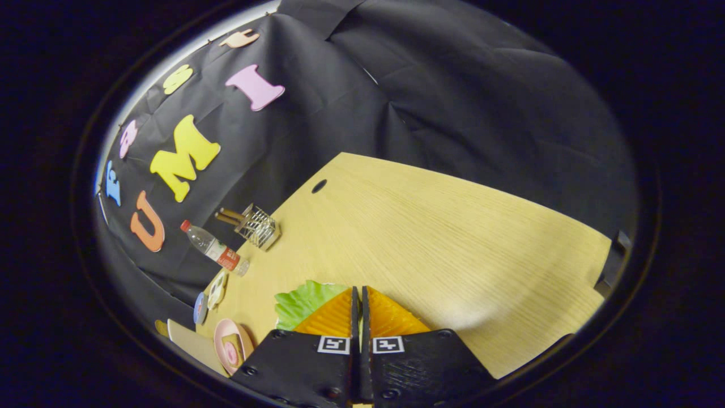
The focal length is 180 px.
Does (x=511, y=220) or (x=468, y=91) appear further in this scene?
(x=468, y=91)

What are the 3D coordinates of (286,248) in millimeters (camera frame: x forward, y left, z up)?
(340, 168, -98)

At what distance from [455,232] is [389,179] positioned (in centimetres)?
17.3

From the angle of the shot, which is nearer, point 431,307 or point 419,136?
point 431,307

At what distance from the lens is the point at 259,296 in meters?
0.272

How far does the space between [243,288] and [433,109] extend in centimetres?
93.1

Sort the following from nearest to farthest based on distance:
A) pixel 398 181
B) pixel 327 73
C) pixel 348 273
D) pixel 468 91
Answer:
pixel 348 273
pixel 398 181
pixel 468 91
pixel 327 73

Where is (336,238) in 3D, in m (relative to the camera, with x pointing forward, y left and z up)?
(0.272, 0.048, -0.056)

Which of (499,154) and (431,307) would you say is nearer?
(431,307)

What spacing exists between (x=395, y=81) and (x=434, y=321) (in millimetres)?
859

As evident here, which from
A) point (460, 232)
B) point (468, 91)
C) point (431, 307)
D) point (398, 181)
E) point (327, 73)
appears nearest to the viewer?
point (431, 307)

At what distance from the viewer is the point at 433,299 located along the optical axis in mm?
131

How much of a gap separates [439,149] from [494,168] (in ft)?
0.958

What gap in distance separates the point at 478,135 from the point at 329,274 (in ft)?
2.270

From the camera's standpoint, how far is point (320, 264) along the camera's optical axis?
248 mm

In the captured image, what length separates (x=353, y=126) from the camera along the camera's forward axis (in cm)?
77.1

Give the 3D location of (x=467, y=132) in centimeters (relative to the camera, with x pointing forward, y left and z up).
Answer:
(56.9, -38.1, 32.9)

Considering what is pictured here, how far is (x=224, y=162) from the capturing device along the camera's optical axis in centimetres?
56.9

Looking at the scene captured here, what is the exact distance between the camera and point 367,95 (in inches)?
28.57

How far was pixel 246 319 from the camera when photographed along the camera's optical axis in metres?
0.232

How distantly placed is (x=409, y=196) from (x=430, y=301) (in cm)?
16.6

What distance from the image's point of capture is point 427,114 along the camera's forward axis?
649 mm

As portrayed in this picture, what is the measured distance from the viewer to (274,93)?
556 millimetres
